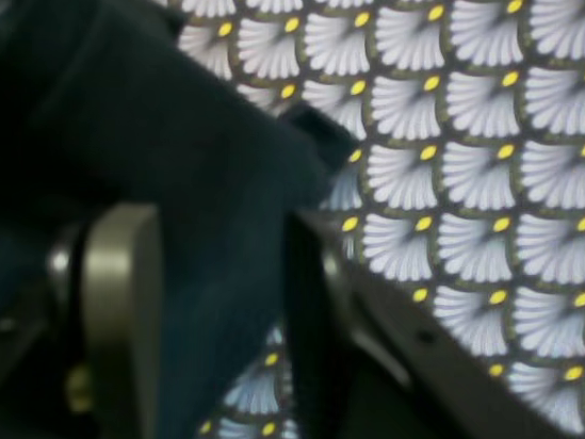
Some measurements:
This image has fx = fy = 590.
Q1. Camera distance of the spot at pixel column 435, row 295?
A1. Its depth is about 230 millimetres.

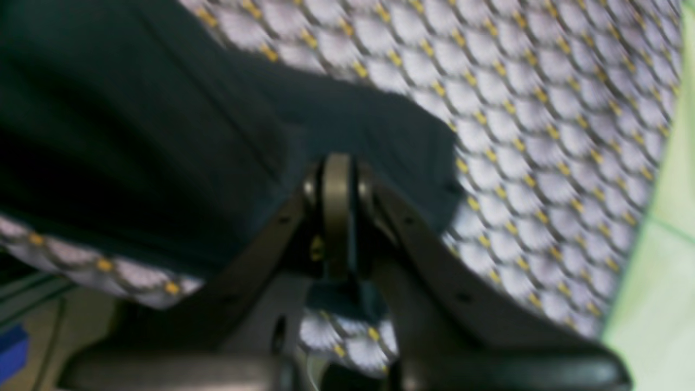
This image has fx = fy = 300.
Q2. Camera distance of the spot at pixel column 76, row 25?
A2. Its depth is about 166 millimetres.

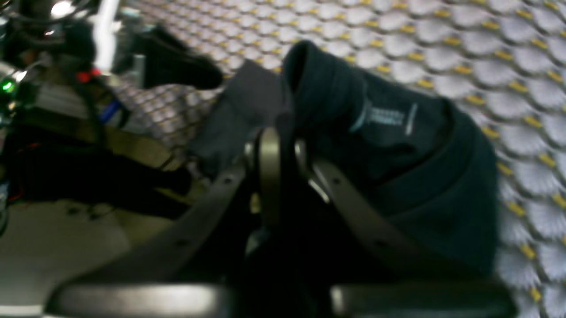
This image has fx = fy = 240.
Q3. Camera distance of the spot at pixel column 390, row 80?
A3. Its depth is about 222 millimetres.

